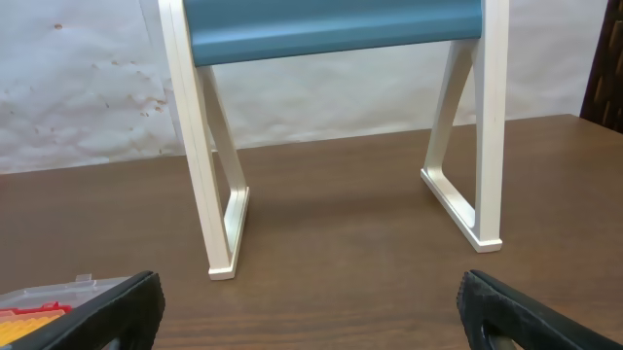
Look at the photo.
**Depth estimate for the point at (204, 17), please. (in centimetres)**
The point at (204, 17) sits about 27 cm away.

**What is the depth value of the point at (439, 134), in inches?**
16 in.

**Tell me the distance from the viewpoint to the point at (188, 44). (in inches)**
Somewhere near 11 in.

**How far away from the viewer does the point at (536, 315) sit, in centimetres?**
That's 7 cm.

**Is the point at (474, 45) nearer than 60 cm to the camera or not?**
yes

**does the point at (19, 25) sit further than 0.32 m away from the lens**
yes

